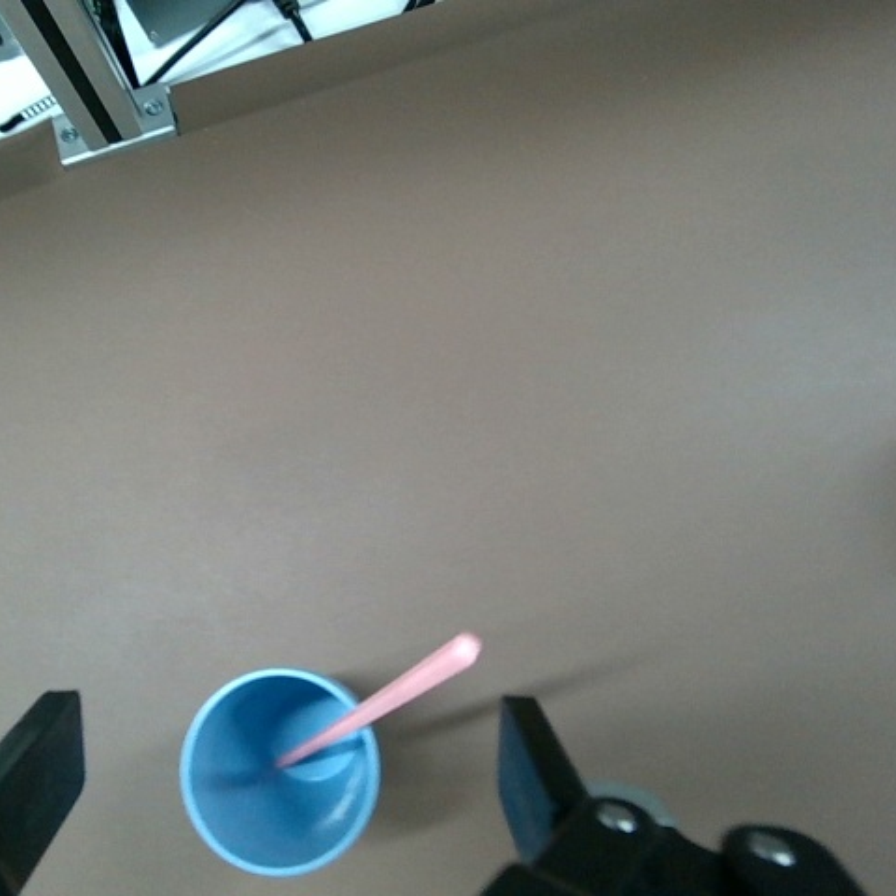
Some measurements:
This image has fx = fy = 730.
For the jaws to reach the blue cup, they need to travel 0.018 m to the left, 0.130 m down and 0.153 m forward.
